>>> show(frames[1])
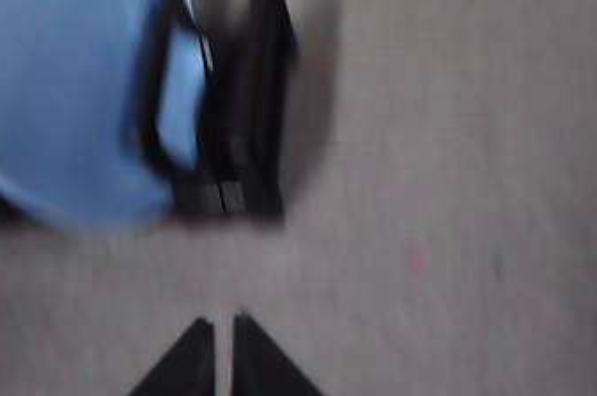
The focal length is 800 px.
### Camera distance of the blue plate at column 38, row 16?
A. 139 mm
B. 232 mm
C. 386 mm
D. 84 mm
C.

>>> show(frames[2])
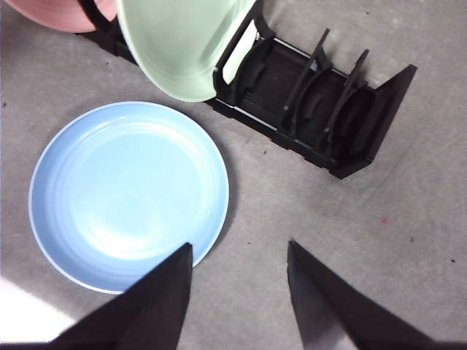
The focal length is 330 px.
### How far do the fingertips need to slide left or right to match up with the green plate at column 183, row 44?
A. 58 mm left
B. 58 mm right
A.

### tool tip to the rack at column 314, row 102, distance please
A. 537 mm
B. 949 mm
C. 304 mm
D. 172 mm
C.

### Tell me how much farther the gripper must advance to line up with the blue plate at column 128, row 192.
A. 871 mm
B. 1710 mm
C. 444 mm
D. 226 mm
D.

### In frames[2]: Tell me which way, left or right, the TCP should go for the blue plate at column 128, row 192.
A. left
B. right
A.

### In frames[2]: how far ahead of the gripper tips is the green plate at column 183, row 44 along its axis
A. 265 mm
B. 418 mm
A.

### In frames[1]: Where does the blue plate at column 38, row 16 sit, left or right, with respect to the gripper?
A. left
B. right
A.

